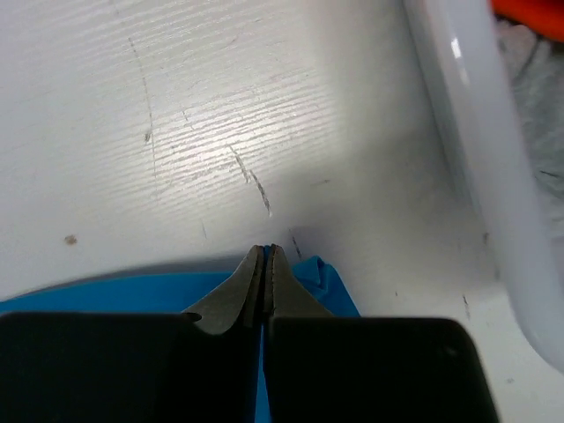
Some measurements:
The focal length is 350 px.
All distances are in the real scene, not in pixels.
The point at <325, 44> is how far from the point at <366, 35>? Roughly 21mm.
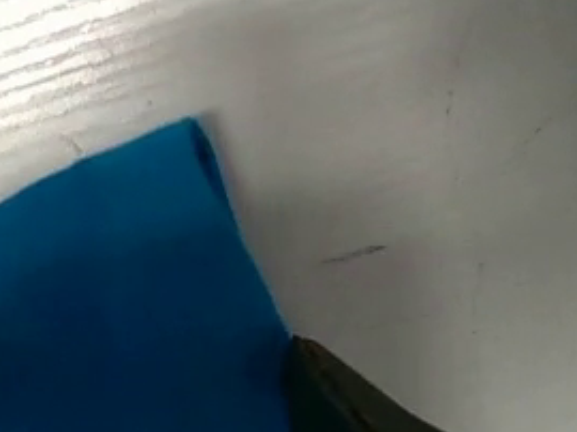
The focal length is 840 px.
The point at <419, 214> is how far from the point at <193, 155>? Roughly 41mm.
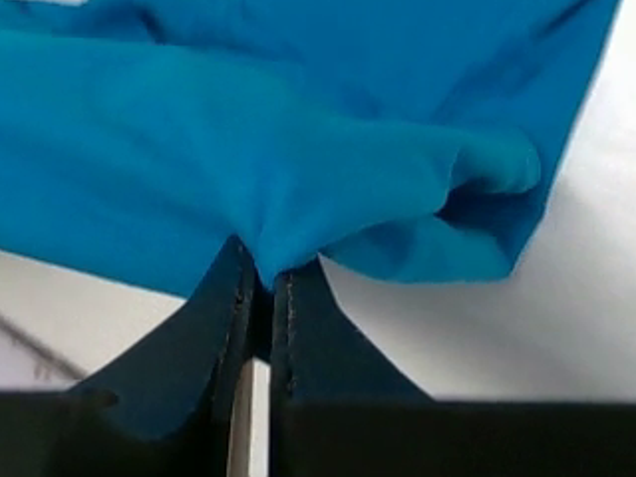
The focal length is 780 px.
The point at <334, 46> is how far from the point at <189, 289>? Roughly 190mm.
